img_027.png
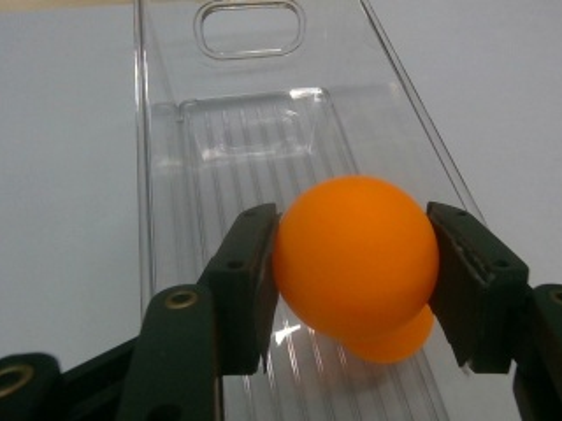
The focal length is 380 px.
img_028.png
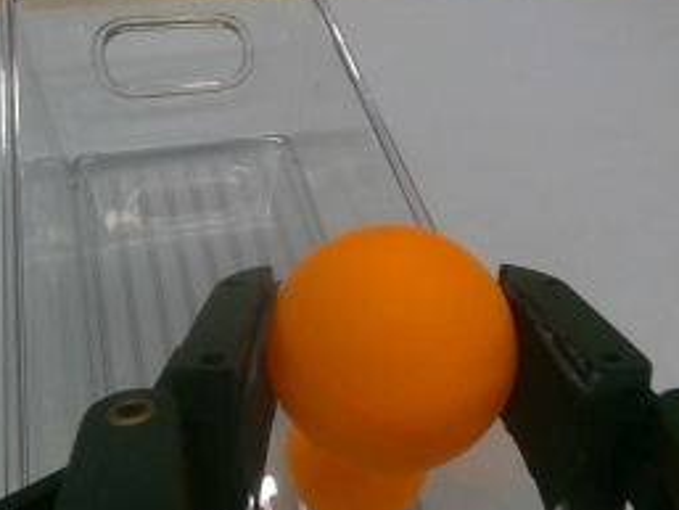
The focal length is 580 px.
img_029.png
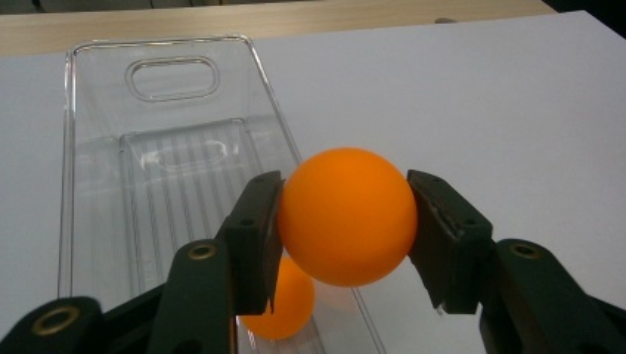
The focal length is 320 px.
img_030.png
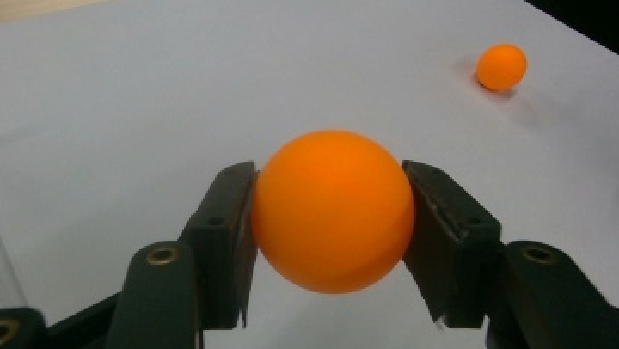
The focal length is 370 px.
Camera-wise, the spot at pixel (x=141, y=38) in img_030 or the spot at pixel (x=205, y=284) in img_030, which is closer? the spot at pixel (x=205, y=284) in img_030
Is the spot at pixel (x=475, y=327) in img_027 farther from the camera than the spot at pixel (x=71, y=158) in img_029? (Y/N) N
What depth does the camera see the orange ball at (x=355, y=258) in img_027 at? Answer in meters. 0.071m
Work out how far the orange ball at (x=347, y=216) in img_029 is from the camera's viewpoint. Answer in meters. 0.069m
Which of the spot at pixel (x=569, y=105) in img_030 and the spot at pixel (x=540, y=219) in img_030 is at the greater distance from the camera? the spot at pixel (x=569, y=105) in img_030
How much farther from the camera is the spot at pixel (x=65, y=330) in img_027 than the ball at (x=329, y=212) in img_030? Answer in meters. 0.103m
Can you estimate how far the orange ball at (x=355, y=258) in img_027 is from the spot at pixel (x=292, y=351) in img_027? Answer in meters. 0.107m
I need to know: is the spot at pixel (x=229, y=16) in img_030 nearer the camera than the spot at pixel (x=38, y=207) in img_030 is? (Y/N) N
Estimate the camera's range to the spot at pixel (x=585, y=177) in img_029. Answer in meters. 0.291m
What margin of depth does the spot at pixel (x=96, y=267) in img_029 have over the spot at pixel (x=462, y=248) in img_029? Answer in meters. 0.120m
